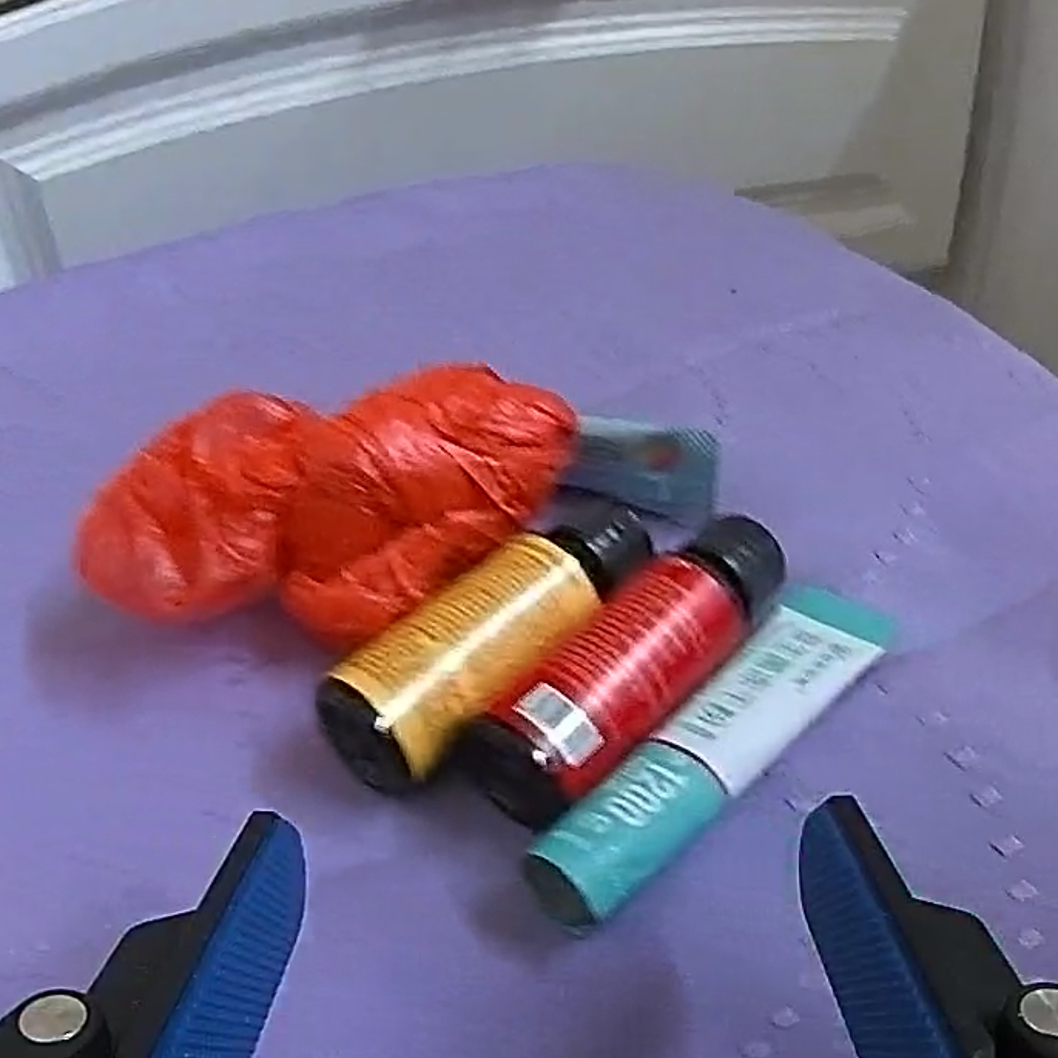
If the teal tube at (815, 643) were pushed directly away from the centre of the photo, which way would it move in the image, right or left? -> Right
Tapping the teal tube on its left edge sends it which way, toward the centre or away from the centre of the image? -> Away from the centre
